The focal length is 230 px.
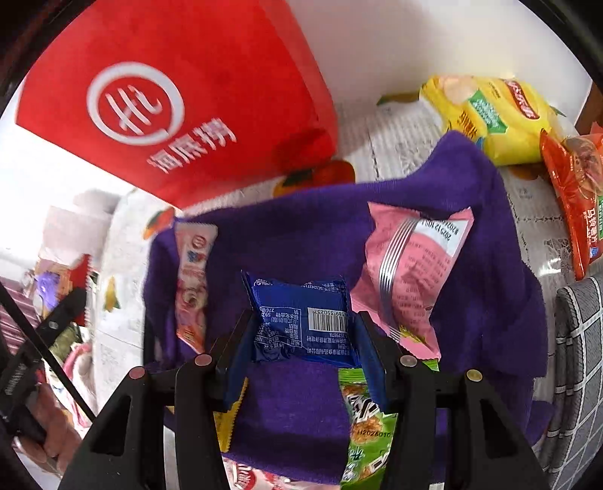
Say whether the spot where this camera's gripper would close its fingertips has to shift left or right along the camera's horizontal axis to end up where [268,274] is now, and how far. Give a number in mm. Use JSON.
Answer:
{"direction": "left", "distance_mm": 32}

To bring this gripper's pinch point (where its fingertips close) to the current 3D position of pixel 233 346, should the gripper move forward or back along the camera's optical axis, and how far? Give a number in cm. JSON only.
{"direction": "back", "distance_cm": 4.7}

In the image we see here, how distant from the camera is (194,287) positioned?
18.7 centimetres

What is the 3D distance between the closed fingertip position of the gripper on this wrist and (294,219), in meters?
0.08

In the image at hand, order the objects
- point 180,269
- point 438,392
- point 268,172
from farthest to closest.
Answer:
1. point 268,172
2. point 180,269
3. point 438,392

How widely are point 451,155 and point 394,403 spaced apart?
16.1 cm

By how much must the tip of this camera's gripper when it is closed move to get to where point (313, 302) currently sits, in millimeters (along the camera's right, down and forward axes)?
(2, -14, -16)

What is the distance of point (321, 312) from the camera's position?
0.11m

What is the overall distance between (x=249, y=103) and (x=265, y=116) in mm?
17

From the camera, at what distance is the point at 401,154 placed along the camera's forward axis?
0.19m

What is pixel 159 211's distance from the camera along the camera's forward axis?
0.30 m

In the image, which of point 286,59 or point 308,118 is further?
point 308,118

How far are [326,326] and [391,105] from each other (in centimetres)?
24.8

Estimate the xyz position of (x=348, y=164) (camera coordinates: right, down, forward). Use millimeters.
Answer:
(41, -89, 209)

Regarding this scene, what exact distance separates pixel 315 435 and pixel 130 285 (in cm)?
32.0

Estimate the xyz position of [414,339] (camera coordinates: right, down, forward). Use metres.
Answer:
(0.058, 0.044, 0.110)

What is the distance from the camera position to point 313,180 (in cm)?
21.7

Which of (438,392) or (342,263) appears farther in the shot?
(342,263)

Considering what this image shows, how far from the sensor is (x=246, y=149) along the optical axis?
0.18 m

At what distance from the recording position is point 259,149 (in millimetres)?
178

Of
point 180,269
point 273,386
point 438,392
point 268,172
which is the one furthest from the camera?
point 268,172

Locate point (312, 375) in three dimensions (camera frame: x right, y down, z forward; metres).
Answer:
(0.005, 0.088, 0.156)

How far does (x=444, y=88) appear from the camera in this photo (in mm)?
139

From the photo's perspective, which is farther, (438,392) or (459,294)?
(459,294)

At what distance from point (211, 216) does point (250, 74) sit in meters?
0.13

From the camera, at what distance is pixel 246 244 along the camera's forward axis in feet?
0.67

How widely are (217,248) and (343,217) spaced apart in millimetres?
118
